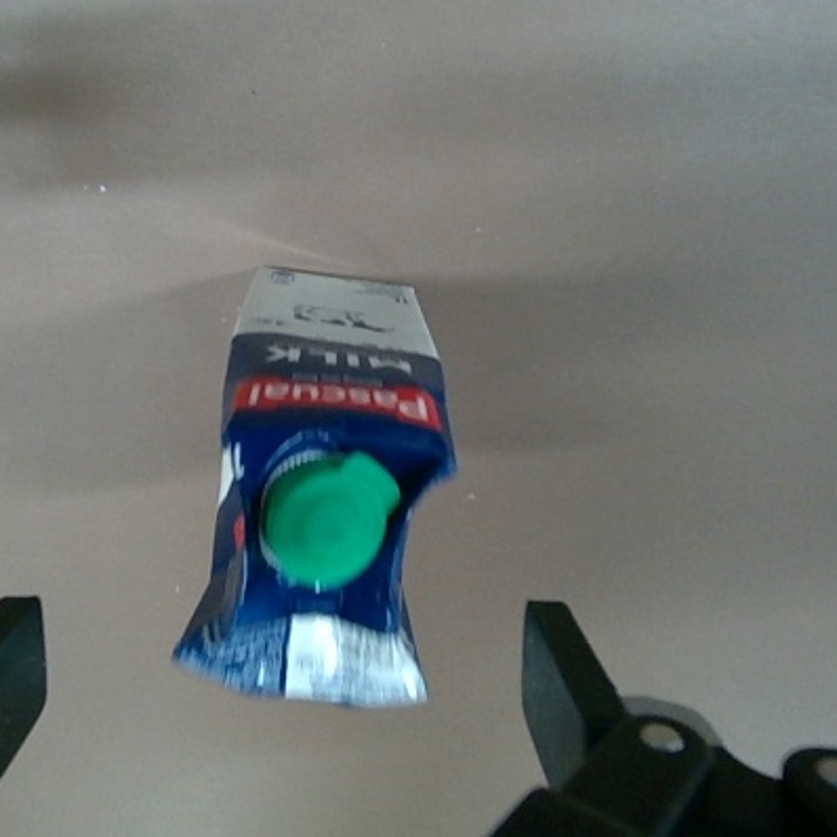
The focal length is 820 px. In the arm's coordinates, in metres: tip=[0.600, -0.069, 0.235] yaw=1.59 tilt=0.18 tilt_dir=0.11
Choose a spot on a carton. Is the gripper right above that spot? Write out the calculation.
Carton: pixel (324, 497)
Going straight down, the gripper lands at: (290, 548)
Gap right in the image ~ 0.009 m
Gap up in the image ~ 0.012 m
Image right, in the arm's axes = (cos(yaw), sin(yaw)) = (cos(1.59), sin(1.59)) = (-0.019, 1.000)
Image up, in the arm's axes = (-sin(yaw), cos(yaw)) = (-1.000, -0.019)
Move = gap right * image right + gap up * image up = 0.009 * (-0.019, 1.000) + 0.012 * (-1.000, -0.019) = (-0.012, 0.009) m
New position = tip + move = (0.600, -0.069) + (-0.012, 0.009) = (0.588, -0.060) m
Distance to move = sqrt((-0.012)**2 + 0.009**2) = 0.015 m
Lined up (within 0.02 m)? 0.015 < 0.02, so yes
